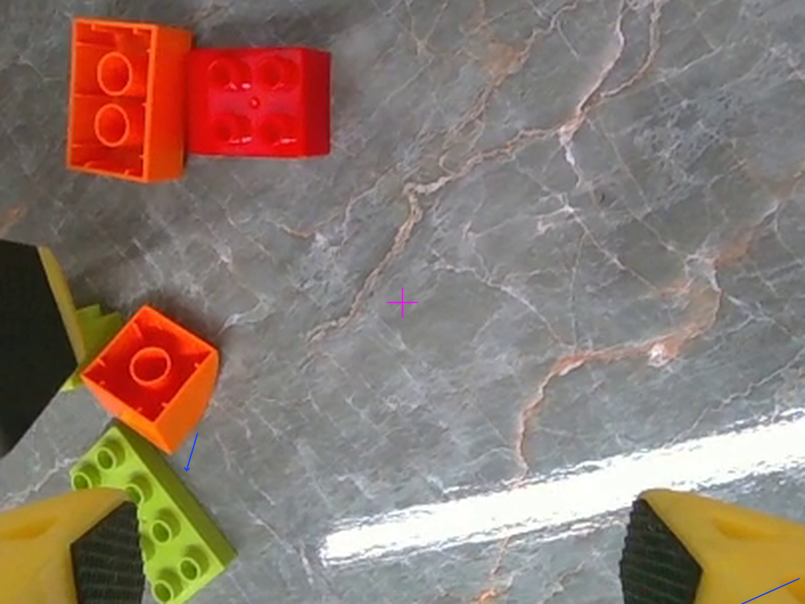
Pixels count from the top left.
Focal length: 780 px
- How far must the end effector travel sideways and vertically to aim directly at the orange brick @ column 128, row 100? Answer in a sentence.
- To face the orange brick @ column 128, row 100 head-on, the hand should translate 7.9 cm to the left and 0.3 cm up.
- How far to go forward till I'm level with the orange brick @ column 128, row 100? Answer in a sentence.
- Along where the gripper points, the separation between its tips and the orange brick @ column 128, row 100 is 16.8 cm.
